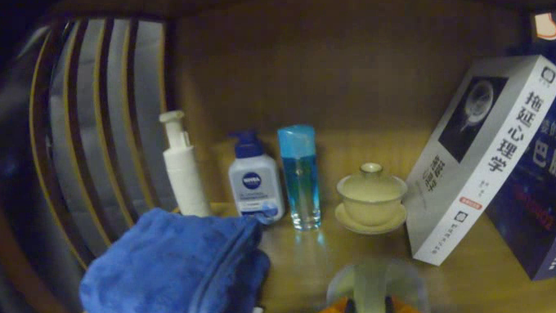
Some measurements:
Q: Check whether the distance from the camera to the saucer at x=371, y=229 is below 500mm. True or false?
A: True
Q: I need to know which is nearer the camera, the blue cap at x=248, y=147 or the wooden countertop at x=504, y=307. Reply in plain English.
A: The wooden countertop is closest.
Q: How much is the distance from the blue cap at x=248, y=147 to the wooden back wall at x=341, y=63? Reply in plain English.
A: The distance is about 170mm.
